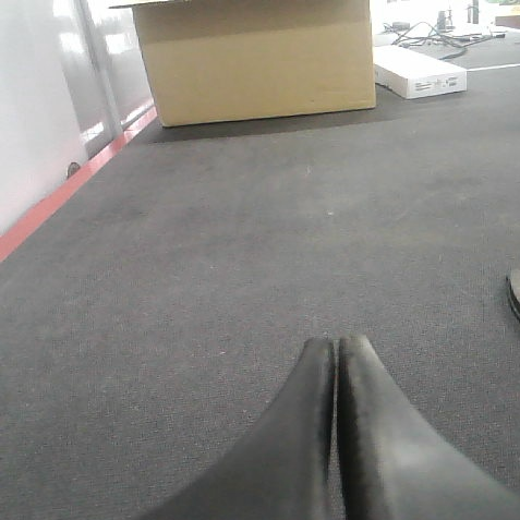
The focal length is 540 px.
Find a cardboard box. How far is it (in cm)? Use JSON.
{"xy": [224, 60], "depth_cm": 107.8}
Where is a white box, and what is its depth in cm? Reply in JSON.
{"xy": [410, 73], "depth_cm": 120.4}
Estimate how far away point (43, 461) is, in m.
0.331
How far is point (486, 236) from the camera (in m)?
0.542
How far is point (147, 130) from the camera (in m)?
1.152
